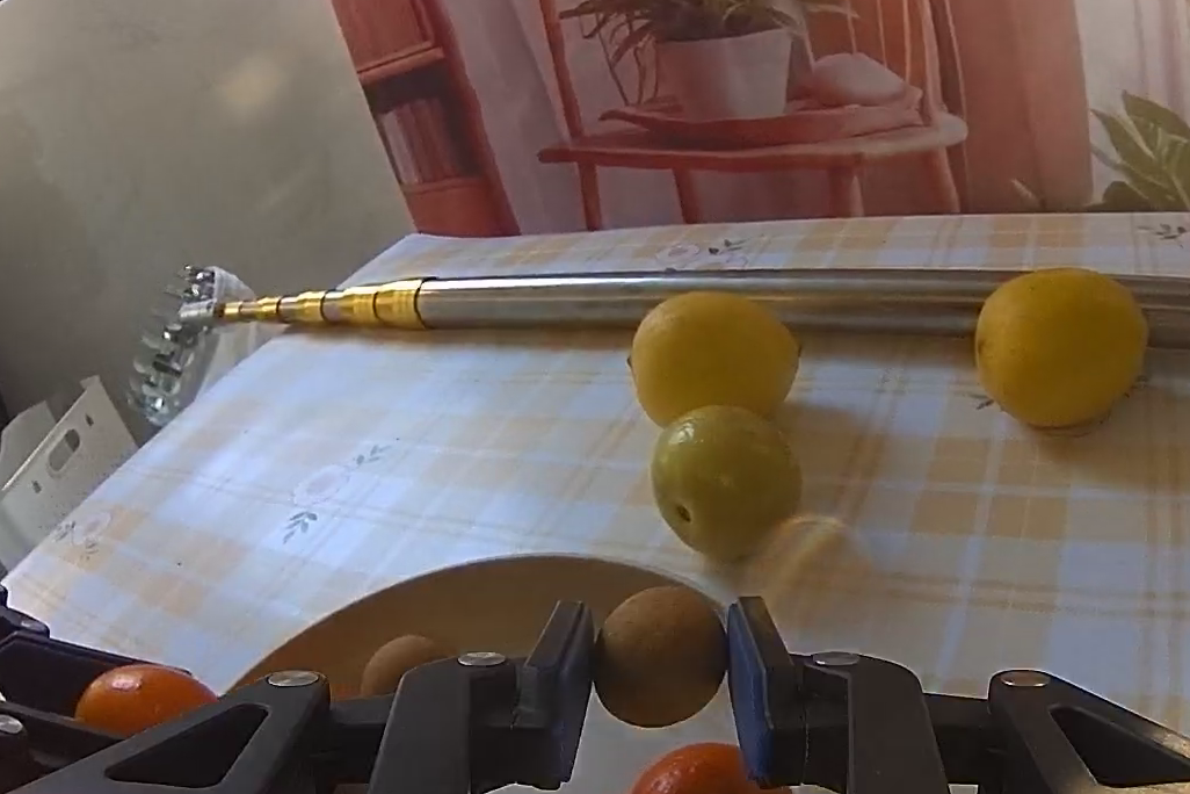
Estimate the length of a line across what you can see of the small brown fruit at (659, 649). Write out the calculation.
Actual span: about 2.2 cm
Edges: (659, 587), (659, 726)
Span in pixels = 726 - 587 = 139 px
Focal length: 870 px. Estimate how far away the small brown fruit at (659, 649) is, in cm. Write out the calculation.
Distance from the camera = focal length * actual span / span in pixels = 870 * 2.2 / 139 = 13.8 cm
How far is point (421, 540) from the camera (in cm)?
33.1
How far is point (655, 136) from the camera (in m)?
0.862
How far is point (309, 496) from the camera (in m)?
0.381
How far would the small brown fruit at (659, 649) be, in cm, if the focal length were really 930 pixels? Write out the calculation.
Distance from the camera = focal length * actual span / span in pixels = 930 * 2.2 / 139 = 14.7 cm
